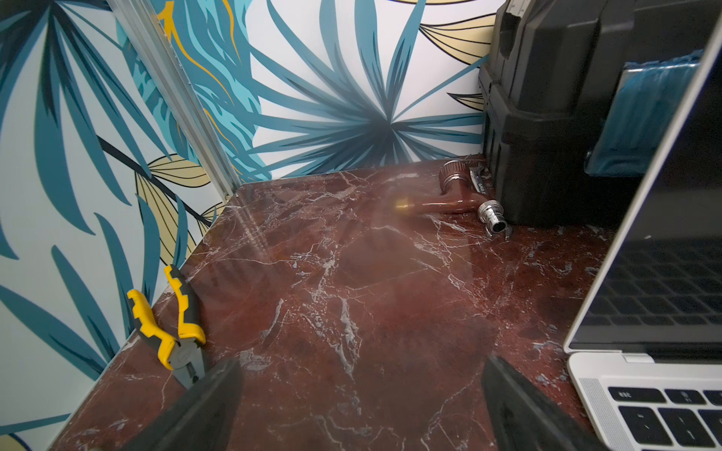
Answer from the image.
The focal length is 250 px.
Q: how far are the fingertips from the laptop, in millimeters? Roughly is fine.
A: 194
